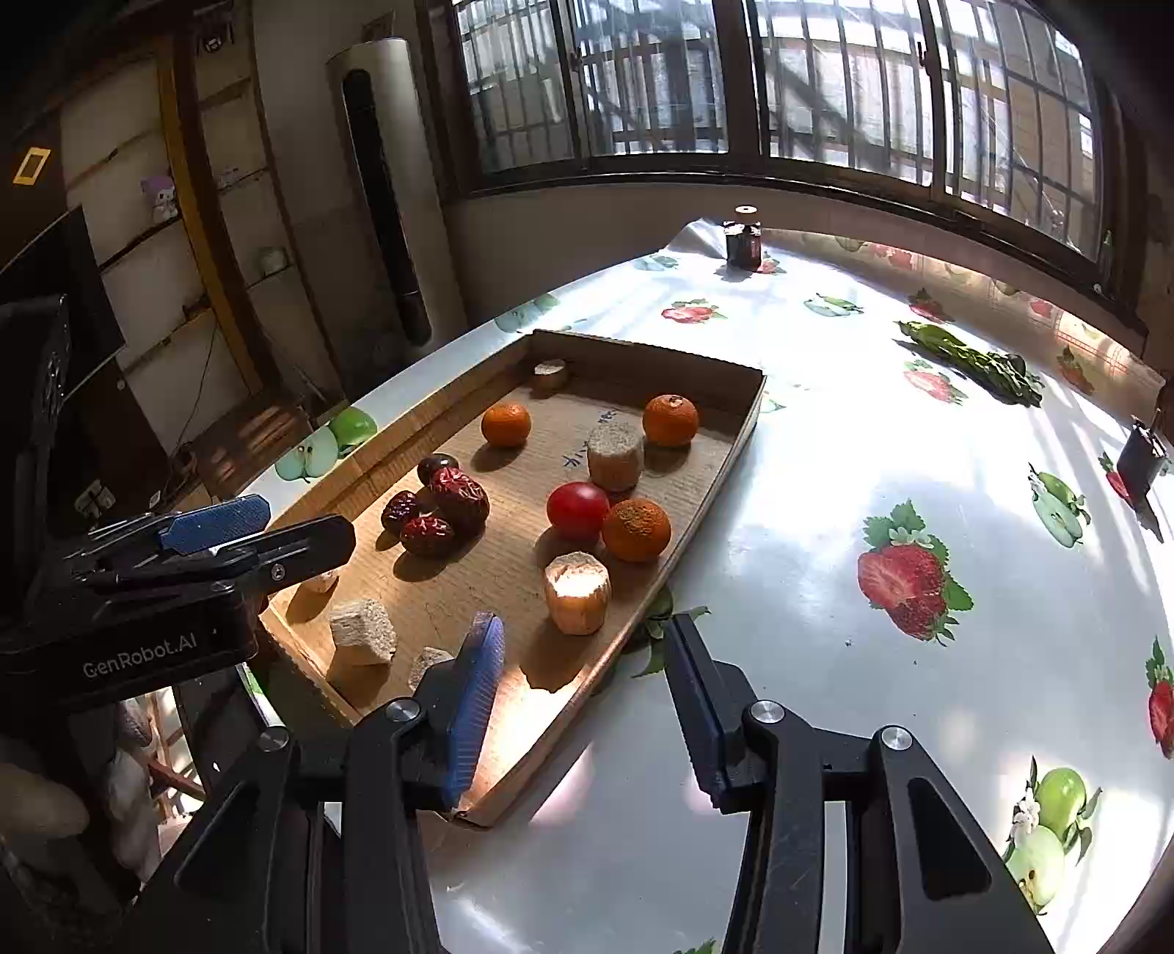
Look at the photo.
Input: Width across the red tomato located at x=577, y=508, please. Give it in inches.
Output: 1.2 in
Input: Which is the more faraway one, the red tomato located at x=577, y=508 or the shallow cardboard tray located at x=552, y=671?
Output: the red tomato
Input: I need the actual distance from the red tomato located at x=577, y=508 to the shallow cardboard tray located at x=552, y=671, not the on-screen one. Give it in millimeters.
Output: 79 mm
